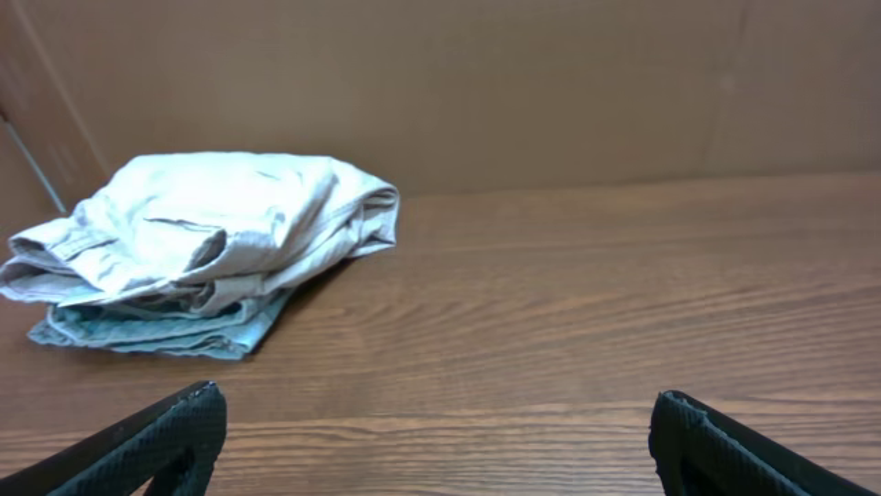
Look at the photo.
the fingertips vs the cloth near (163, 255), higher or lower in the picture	lower
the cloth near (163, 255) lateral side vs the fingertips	left
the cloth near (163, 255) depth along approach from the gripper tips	25.4 cm
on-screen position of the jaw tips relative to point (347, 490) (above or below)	above
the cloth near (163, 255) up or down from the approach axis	down
